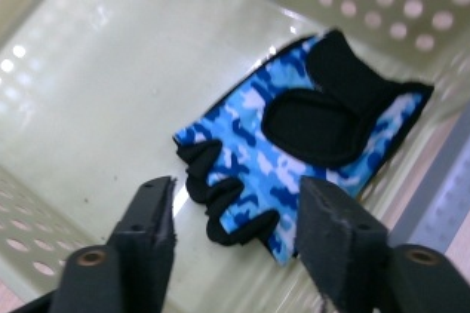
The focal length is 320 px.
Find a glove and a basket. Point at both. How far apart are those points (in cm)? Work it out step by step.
Glove: pixel (313, 119), depth ≈ 16.9 cm
Basket: pixel (52, 88), depth ≈ 21.8 cm
Gap across the image ≈ 16.5 cm
Depth gap = 21.8 − 16.9 = 4.9 cm
Straight-line distance = √(gap across the image² + depth gap²) = √(16.5² + 4.9²) = 17.2 cm
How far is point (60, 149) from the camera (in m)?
0.206
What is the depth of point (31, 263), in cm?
11.8
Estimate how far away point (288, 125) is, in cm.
16.9
